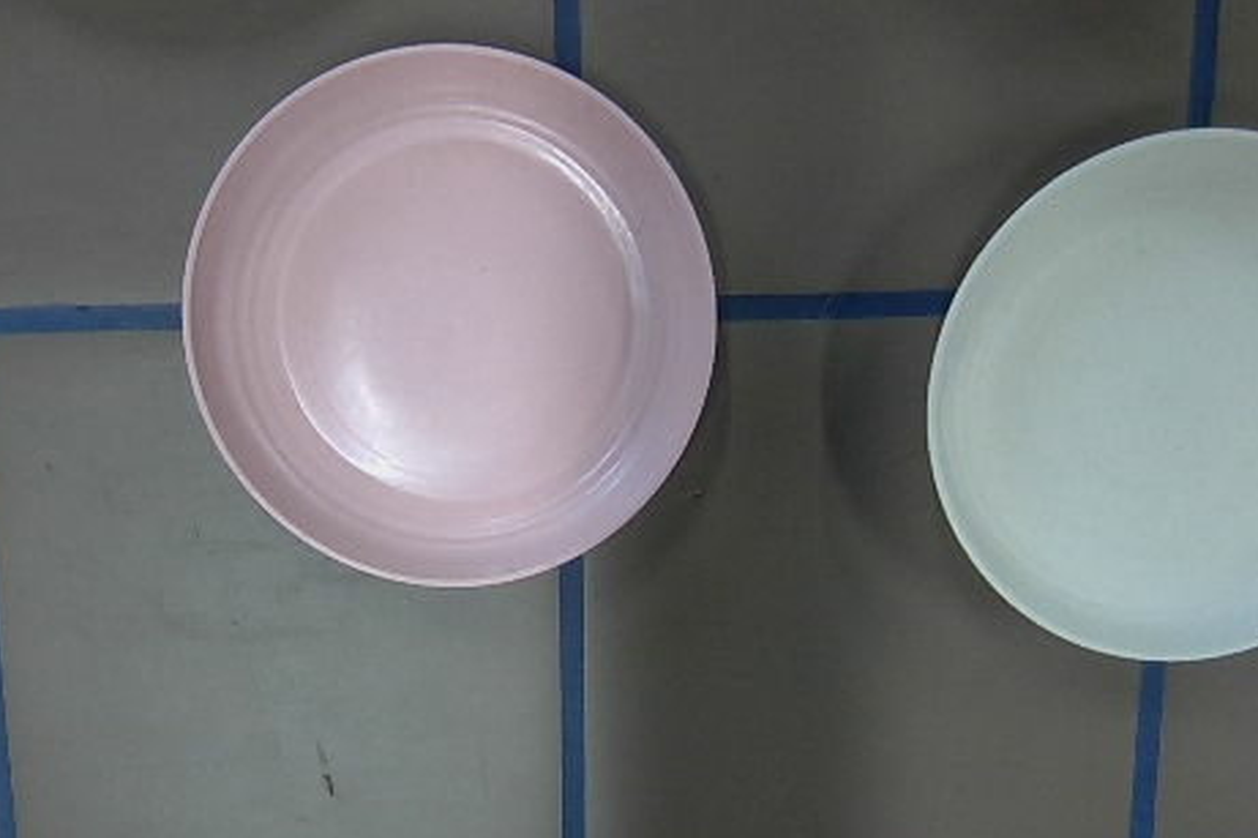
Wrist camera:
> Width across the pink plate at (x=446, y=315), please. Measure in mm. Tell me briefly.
About 205 mm, judging by the image.
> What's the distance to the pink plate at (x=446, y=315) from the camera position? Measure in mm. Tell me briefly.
It's about 501 mm away.
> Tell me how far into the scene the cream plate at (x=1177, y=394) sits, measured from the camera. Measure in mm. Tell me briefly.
499 mm, roughly.
